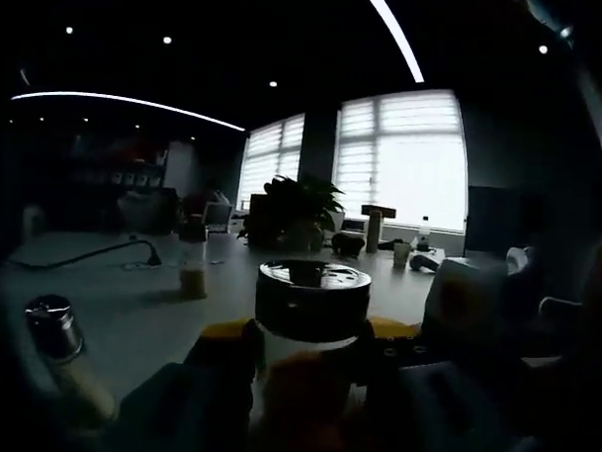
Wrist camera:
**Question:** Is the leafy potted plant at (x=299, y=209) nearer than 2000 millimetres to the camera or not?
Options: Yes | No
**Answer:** Yes

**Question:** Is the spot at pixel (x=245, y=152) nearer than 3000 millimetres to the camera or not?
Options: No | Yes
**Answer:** No

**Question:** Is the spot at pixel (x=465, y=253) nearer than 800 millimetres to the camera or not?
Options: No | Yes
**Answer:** No

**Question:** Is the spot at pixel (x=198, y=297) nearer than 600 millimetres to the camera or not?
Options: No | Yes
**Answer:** Yes

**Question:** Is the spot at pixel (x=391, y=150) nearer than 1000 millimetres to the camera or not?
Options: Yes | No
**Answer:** No

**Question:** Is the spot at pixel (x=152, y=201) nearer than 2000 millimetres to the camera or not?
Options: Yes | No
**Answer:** Yes

